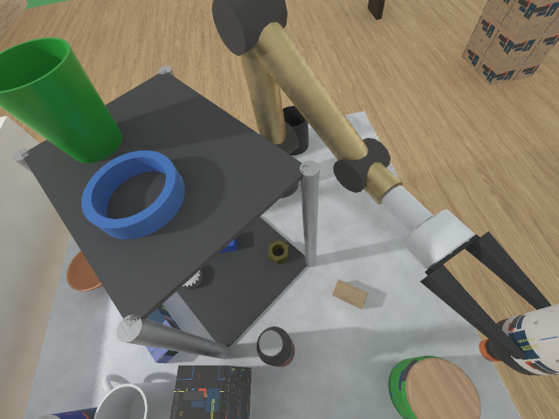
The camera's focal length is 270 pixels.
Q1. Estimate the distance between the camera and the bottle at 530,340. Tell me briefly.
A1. 11.9 inches or so.

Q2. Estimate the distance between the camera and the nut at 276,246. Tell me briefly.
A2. 21.5 inches or so.

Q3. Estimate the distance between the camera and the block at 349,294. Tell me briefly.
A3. 18.8 inches or so.

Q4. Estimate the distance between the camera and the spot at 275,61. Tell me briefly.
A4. 14.1 inches or so.

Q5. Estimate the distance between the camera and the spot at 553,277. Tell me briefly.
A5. 50.7 inches or so.

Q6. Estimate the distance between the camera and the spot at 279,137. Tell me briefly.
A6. 19.4 inches or so.

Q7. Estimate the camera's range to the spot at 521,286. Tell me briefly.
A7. I'd estimate 13.8 inches.

